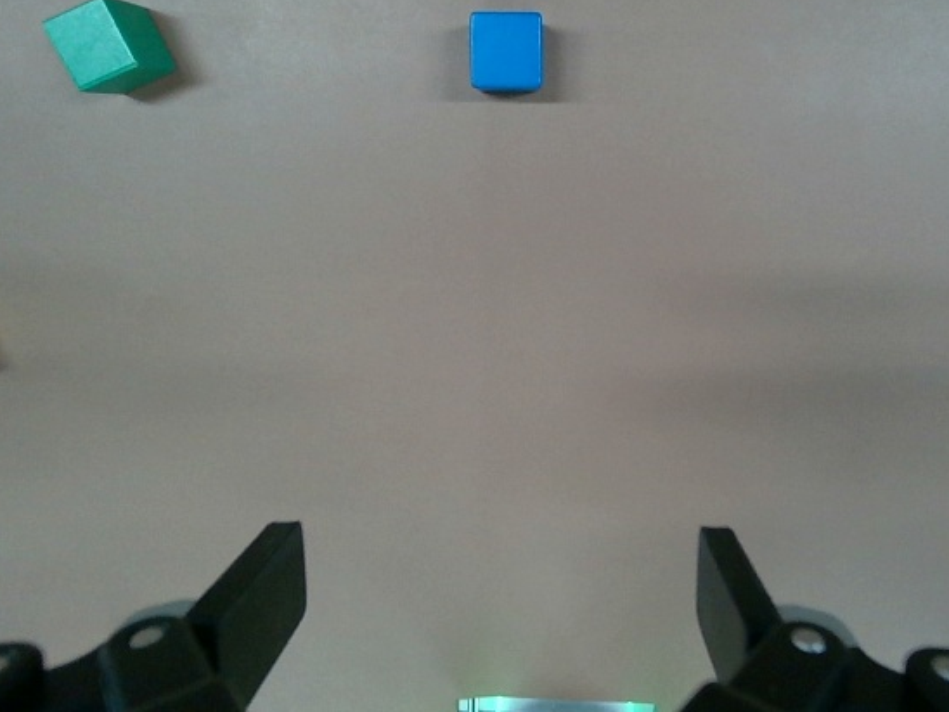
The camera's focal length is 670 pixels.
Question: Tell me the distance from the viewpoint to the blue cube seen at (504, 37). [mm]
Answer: about 451 millimetres

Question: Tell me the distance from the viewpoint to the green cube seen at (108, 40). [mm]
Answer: about 456 millimetres

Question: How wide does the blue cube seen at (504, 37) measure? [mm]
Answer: about 48 millimetres

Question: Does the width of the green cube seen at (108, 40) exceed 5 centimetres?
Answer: yes

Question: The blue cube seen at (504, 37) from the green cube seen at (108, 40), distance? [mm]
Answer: about 273 millimetres

